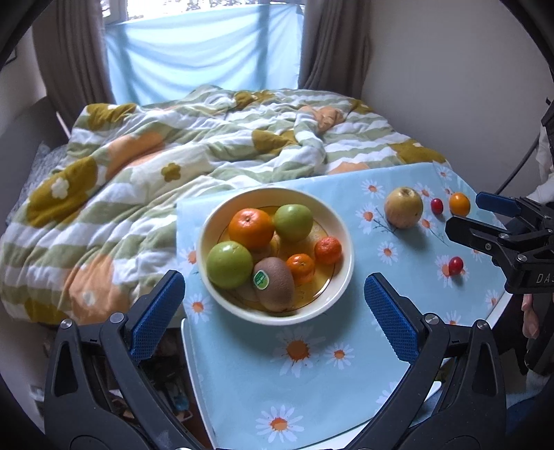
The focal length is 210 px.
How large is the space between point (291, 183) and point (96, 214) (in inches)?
22.90

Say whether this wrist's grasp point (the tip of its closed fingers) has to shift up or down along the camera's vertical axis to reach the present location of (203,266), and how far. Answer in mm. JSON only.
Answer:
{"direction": "down", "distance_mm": 29}

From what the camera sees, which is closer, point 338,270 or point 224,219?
point 338,270

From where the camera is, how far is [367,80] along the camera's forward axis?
3.853 ft

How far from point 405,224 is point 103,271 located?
69.3cm

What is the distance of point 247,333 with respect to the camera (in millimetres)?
219

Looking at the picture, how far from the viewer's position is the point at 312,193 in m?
0.369

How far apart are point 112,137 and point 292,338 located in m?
0.910

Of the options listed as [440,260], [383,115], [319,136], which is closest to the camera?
[440,260]

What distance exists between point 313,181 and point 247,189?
0.453 feet

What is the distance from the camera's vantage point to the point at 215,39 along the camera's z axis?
3.230ft

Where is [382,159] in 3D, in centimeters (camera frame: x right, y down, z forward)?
(38.6, -18.9, 68.6)

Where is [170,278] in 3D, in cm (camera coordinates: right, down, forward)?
(-5.3, 3.4, 9.5)

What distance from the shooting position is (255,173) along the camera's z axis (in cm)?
64.8

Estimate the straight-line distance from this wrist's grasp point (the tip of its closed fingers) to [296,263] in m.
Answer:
0.116

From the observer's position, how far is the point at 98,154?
0.526 meters

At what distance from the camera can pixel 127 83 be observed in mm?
961

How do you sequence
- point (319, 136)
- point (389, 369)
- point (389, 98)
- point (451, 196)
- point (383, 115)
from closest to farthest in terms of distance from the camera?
point (389, 369)
point (451, 196)
point (319, 136)
point (389, 98)
point (383, 115)

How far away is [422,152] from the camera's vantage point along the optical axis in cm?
64.7

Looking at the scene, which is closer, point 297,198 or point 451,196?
point 297,198

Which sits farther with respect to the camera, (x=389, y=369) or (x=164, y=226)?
(x=164, y=226)

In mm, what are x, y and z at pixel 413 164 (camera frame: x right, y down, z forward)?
(361, -122, 465)

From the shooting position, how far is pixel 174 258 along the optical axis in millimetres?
443

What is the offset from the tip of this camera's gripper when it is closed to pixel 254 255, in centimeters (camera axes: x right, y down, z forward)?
(-2.7, 2.4, 14.8)

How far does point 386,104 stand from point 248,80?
93.5 centimetres

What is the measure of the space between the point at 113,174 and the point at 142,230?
27.4 centimetres

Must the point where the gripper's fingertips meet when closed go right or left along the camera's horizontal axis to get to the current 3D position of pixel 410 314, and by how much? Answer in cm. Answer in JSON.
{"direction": "right", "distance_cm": 5.6}
